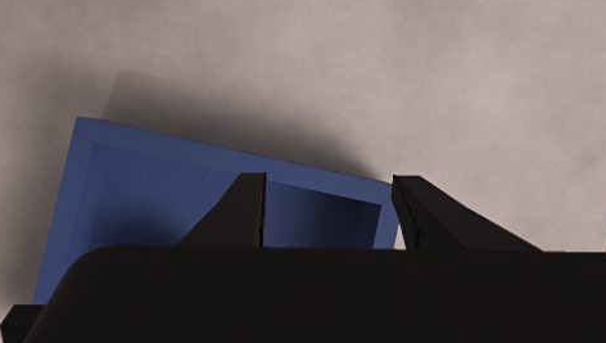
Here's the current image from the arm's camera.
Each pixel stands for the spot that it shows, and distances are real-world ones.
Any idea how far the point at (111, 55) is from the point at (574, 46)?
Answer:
Roughly 19.3 cm
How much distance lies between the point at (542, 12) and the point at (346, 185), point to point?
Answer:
Roughly 11.8 cm
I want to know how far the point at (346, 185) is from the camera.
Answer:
Roughly 19.1 cm
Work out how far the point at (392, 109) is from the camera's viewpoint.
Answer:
Roughly 22.3 cm
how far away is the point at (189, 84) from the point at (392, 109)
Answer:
Roughly 8.3 cm
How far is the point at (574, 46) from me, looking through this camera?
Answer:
Roughly 22.9 cm
